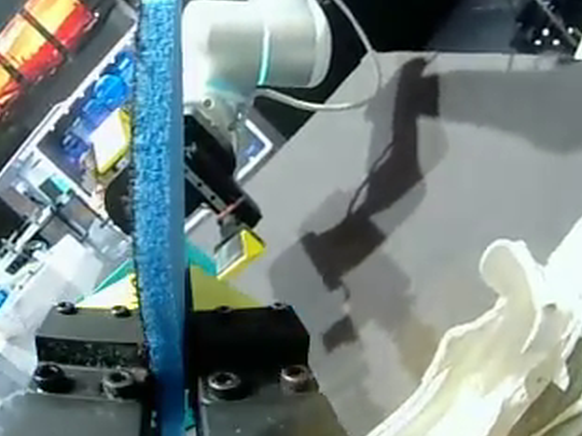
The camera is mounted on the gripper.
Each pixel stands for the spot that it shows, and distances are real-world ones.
- dist pixel <230, 103> to pixel <332, 220>: 0.28 m.
- range pixel <2, 86> to pixel <429, 36>: 5.98 m.
- pixel <385, 23> z-depth: 2.31 m.
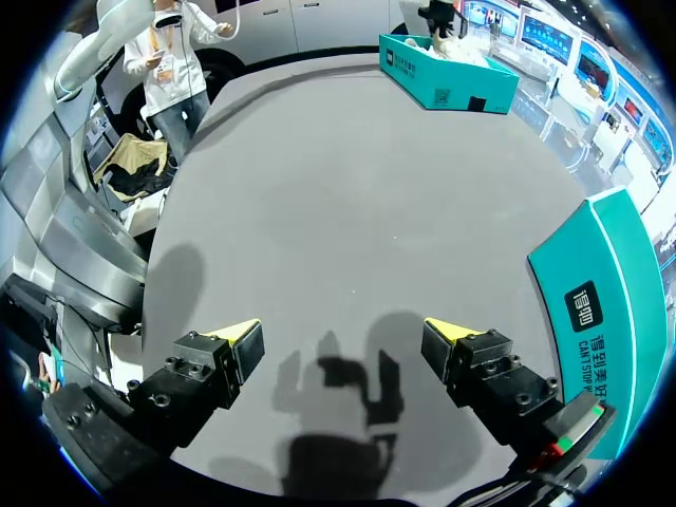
- dist pixel <211, 185> to pixel <480, 411>: 0.47 m.
- range pixel <429, 260> to pixel <307, 266>: 0.15 m.
- pixel <323, 264> z-depth: 0.27 m.
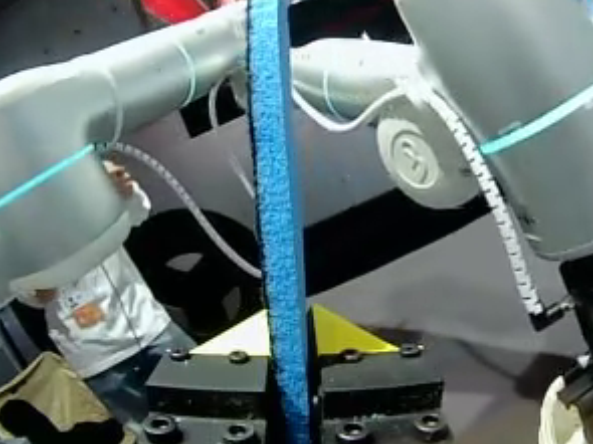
- dist pixel <11, 23> to pixel <487, 147>: 7.44 m.
- range pixel <571, 103> to pixel <366, 133>: 2.42 m.
- pixel <216, 157> z-depth: 2.60 m.
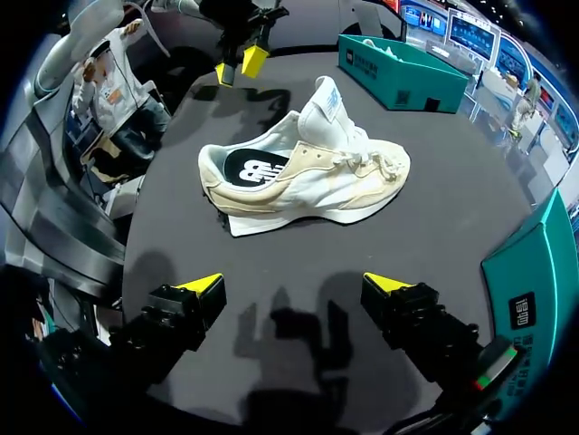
- dist pixel <223, 275> to pixel <365, 260>: 0.19 m.
- range pixel <245, 189> to pixel <333, 275>: 0.14 m.
- pixel <334, 94> z-depth: 0.15 m.
